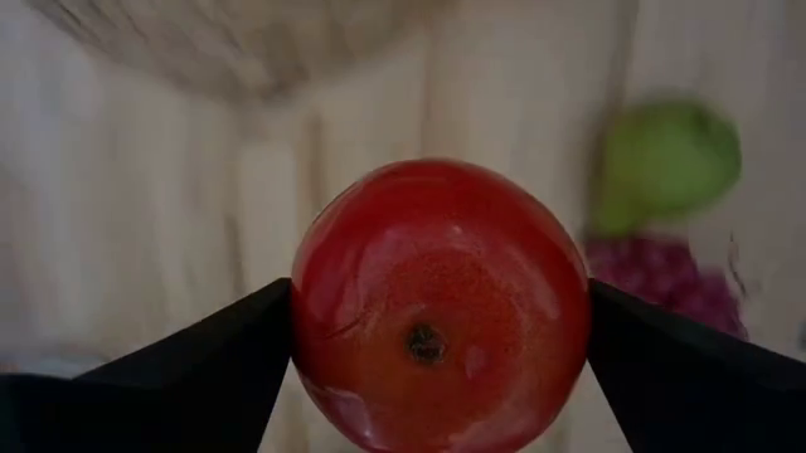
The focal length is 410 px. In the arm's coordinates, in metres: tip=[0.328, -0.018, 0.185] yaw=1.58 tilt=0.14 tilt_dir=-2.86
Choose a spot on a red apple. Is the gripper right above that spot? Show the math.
Red apple: pixel (440, 302)
Spot straight below the gripper: (443, 301)
Gap right in the picture: about -0.002 m
Gap up in the picture: about 0.006 m
Picture right, in the arm's axes = (cos(yaw), sin(yaw)) = (cos(1.58), sin(1.58)) = (-0.009, 1.000)
Picture up, in the arm's axes = (-sin(yaw), cos(yaw)) = (-1.000, -0.009)
Move = gap right * picture right + gap up * picture up = -0.002 * (-0.009, 1.000) + 0.006 * (-1.000, -0.009) = (-0.006, -0.002) m
Target = tip + move = (0.328, -0.018) + (-0.006, -0.002) = (0.322, -0.020) m
Distance to move = sqrt((-0.006)^2 + (-0.002)^2) = 0.006 m
Lined up (within 0.02 m)? 0.006 < 0.02, so yes
